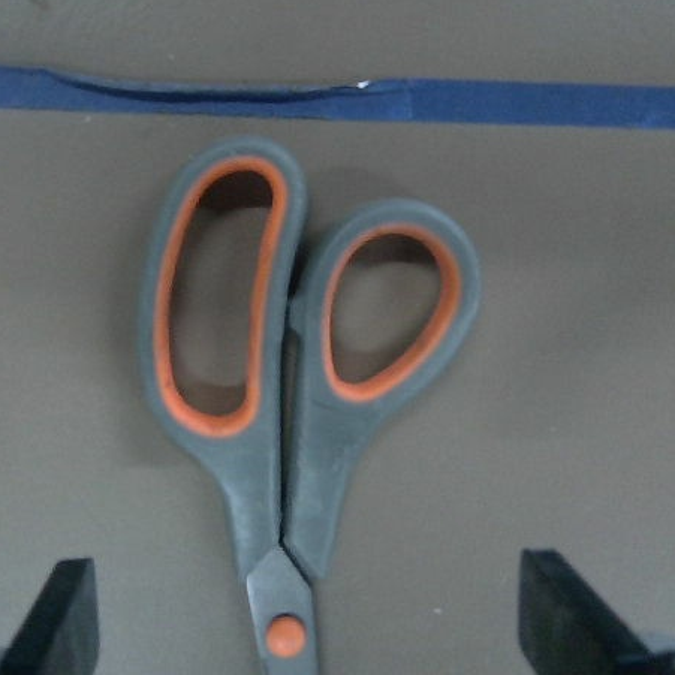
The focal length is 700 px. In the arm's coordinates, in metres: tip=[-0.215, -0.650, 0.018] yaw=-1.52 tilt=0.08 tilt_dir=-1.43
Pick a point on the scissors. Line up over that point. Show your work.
Scissors: at (283, 524)
Spot straight below the gripper: (294, 541)
Error right in the image ≈ -0.002 m
Error up in the image ≈ 0.004 m
Image right, in the arm's axes = (cos(yaw), sin(yaw)) = (cos(-1.52), sin(-1.52)) = (0.051, -0.999)
Image up, in the arm's axes = (-sin(yaw), cos(yaw)) = (0.999, 0.051)
Move = error right * image right + error up * image up = -0.002 * (0.051, -0.999) + 0.004 * (0.999, 0.051) = (0.004, 0.002) m
Goal = tip + move = (-0.215, -0.650) + (0.004, 0.002) = (-0.211, -0.648) m
Distance to move = sqrt(0.004^2 + 0.002^2) = 0.004 m
Already lined up (within 0.02 m)? 0.004 < 0.02, so yes
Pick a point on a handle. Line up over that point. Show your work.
Handle: at (237, 442)
Spot straight below the gripper: (294, 541)
Error right in the image ≈ -0.014 m
Error up in the image ≈ 0.028 m
Image right, in the arm's axes = (cos(yaw), sin(yaw)) = (cos(-1.52), sin(-1.52)) = (0.051, -0.999)
Image up, in the arm's axes = (-sin(yaw), cos(yaw)) = (0.999, 0.051)
Move = error right * image right + error up * image up = -0.014 * (0.051, -0.999) + 0.028 * (0.999, 0.051) = (0.027, 0.015) m
Goal = tip + move = (-0.215, -0.650) + (0.027, 0.015) = (-0.188, -0.635) m
Distance to move = sqrt(0.027^2 + 0.015^2) = 0.031 m
Already lined up (within 0.02 m)? 0.031 >= 0.02, so no
